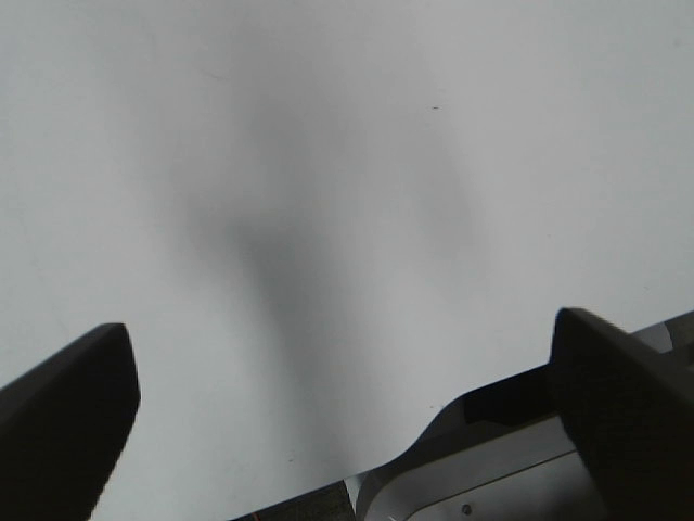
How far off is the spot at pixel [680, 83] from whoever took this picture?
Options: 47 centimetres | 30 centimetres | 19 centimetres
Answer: 30 centimetres
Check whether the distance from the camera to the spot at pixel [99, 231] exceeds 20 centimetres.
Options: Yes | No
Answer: Yes
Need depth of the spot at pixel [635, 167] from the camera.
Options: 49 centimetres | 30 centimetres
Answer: 30 centimetres
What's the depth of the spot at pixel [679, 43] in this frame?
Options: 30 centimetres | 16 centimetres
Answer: 30 centimetres
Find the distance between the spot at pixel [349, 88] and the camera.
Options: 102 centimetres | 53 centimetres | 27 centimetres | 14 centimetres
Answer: 27 centimetres
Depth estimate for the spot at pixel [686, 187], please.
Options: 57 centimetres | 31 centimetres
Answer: 31 centimetres
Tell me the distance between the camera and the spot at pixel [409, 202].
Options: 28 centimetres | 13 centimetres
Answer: 28 centimetres
